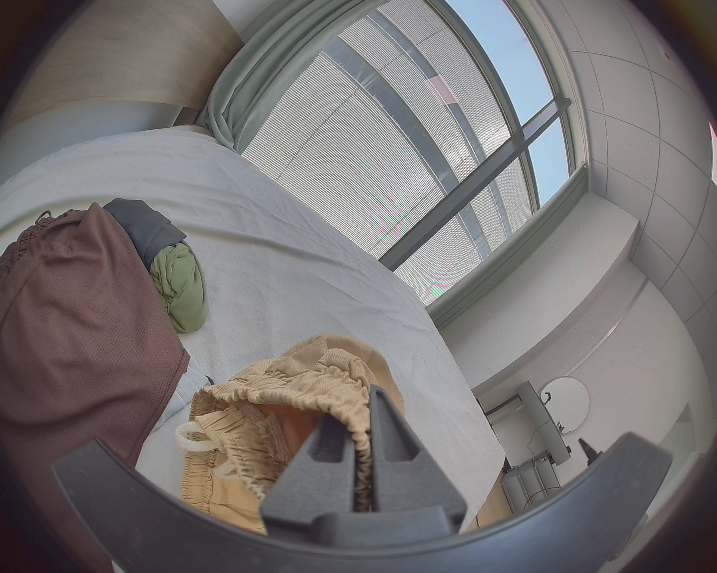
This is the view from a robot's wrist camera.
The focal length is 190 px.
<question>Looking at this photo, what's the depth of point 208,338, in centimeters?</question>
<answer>I'd say 22.9 cm.</answer>
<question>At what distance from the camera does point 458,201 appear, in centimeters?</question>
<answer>Roughly 130.1 cm from the viewpoint.</answer>
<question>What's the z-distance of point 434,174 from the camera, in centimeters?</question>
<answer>Point 434,174 sits about 122.0 cm away.</answer>
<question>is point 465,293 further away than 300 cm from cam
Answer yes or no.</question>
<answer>no</answer>
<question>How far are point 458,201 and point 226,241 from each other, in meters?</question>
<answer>It's about 1.515 m.</answer>
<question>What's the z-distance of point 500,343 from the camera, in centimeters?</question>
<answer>Close to 164.6 cm.</answer>
